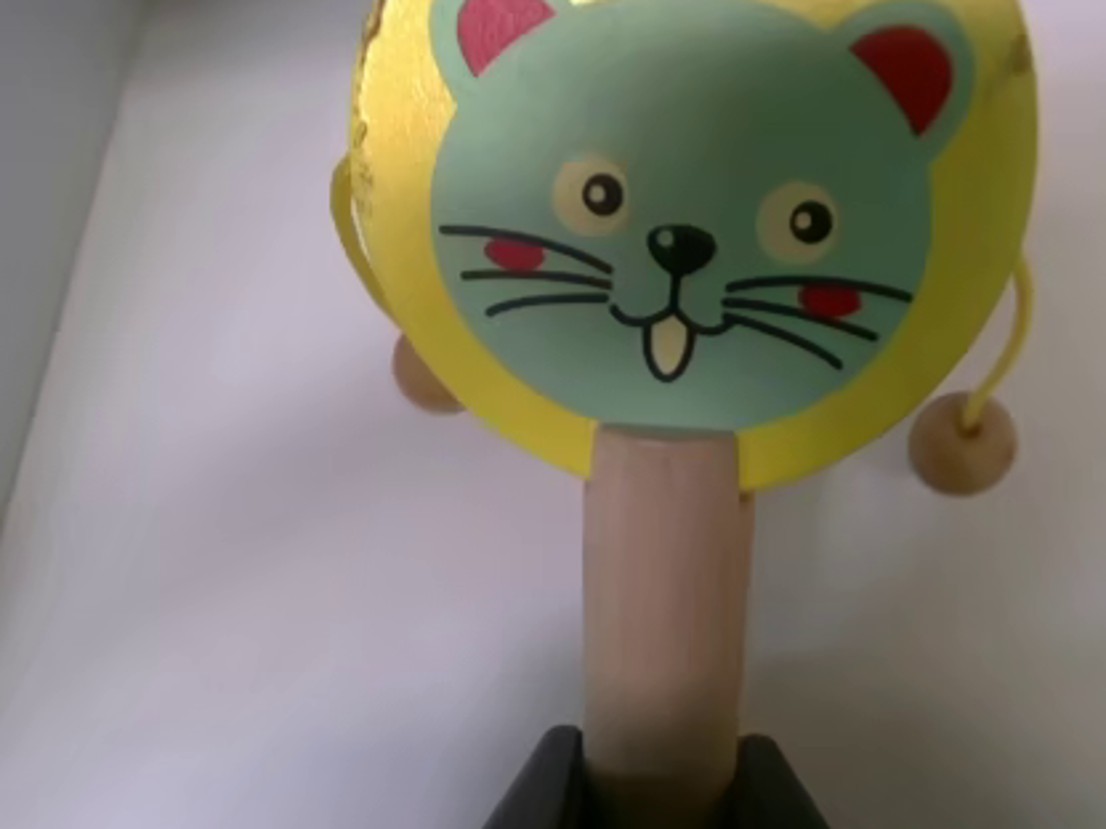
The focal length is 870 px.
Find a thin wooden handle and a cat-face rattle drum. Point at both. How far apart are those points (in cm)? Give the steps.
Thin wooden handle: at (665, 535), depth ≈ 8.1 cm
Cat-face rattle drum: at (684, 187), depth ≈ 7.4 cm
Difference across the image ≈ 3.0 cm
Depth difference = 8.1 − 7.4 = 0.7 cm
Distance = √(difference across the image² + depth difference²) = √(3.0² + 0.7²) = 3.1 cm
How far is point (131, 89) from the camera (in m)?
0.17
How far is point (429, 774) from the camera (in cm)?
11.9
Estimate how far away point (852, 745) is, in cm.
11.3
